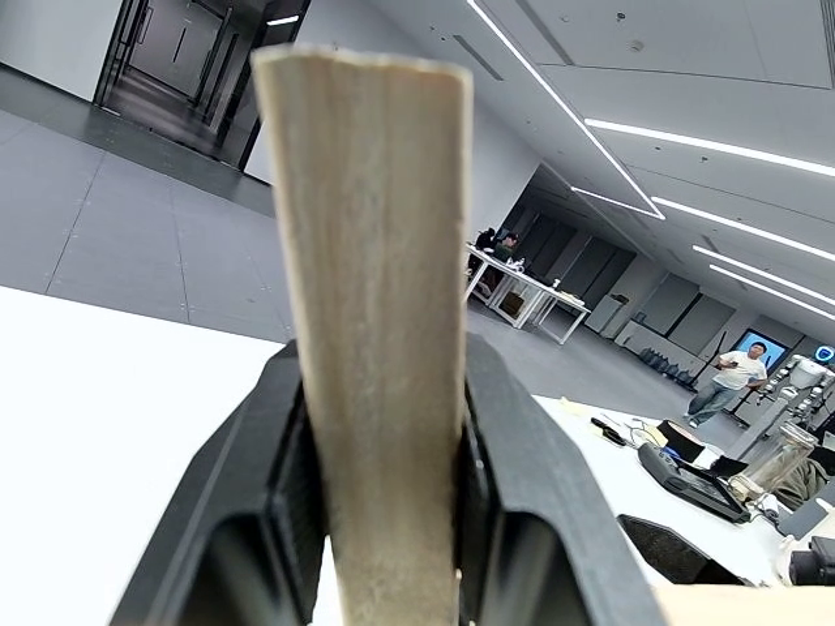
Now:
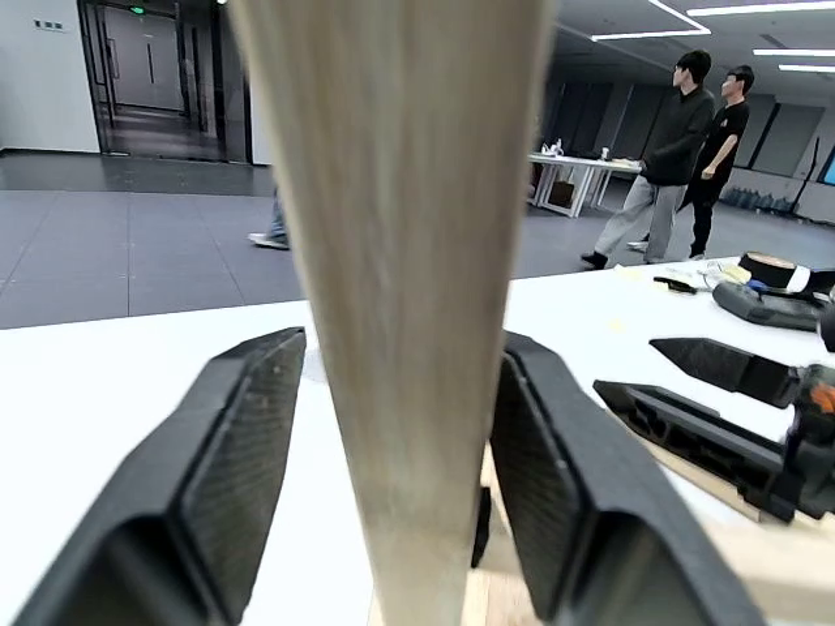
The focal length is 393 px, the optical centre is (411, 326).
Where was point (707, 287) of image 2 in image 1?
[634, 443]
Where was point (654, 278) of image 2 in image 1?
[591, 419]
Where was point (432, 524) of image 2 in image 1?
moved
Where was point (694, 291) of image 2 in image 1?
[623, 443]
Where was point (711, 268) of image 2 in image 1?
[636, 423]
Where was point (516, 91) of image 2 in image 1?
moved
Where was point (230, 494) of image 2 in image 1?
on the gripper
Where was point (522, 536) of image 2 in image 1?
on the gripper
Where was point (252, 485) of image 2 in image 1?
on the gripper
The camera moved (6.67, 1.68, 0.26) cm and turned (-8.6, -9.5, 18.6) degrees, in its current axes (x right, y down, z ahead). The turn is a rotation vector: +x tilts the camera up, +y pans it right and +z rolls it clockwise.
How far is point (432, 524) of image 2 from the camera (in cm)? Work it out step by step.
Match in image 1: it moved, so can't triangulate
Estimated depth ~ 8.6 cm
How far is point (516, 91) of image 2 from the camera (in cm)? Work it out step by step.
Match in image 1: it moved, so can't triangulate
Estimated depth ~ 4.5 cm
